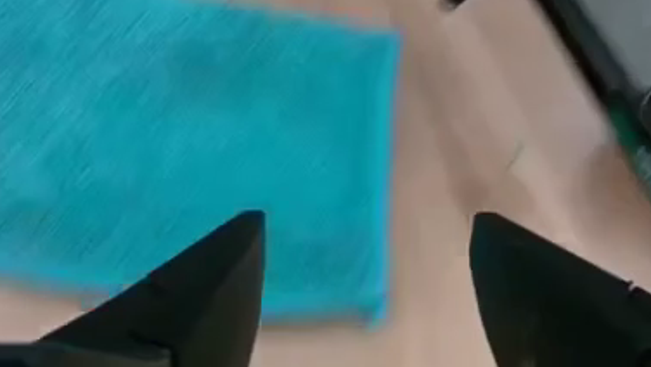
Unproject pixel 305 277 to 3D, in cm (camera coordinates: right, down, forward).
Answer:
(-0.7, 3.2, 19.6)

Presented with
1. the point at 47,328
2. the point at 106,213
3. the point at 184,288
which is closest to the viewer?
the point at 184,288

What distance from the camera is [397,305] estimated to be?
19.7 cm

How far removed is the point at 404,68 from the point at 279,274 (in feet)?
0.411

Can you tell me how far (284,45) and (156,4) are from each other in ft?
0.215

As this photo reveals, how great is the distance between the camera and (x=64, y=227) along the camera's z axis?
191 mm

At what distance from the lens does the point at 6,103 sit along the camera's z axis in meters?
0.215

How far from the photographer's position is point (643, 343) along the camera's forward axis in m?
0.060

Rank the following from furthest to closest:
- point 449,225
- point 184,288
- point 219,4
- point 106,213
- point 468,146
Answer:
1. point 219,4
2. point 468,146
3. point 449,225
4. point 106,213
5. point 184,288

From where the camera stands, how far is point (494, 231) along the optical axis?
94mm

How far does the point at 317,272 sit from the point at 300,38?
12.2 centimetres

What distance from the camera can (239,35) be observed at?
0.858ft

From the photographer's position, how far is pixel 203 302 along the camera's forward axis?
0.069m

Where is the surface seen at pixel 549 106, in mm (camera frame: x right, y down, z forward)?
(108, -37, 269)

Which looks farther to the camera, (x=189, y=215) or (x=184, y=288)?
(x=189, y=215)

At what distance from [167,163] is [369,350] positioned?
3.97 inches

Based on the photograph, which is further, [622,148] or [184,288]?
[622,148]

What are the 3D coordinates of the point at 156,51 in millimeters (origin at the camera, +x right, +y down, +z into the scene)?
(-76, -59, 246)

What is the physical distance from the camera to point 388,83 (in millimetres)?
259

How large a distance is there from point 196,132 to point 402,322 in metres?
0.108

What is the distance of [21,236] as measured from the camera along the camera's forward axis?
0.611 ft

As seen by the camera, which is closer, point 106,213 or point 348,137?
point 106,213

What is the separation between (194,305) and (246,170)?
0.501 ft
